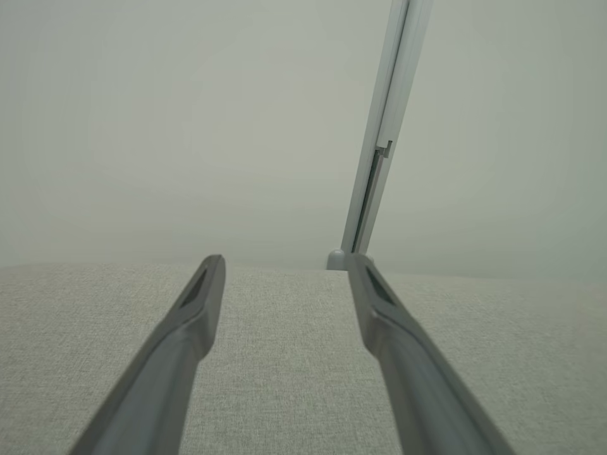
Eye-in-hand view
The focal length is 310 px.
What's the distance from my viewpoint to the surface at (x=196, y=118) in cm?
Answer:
59.2 centimeters.
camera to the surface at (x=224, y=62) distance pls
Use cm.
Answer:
56.1 centimeters.
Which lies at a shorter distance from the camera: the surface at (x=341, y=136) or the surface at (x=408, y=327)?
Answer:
The surface at (x=408, y=327).
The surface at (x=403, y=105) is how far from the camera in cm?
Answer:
61.6 centimeters.
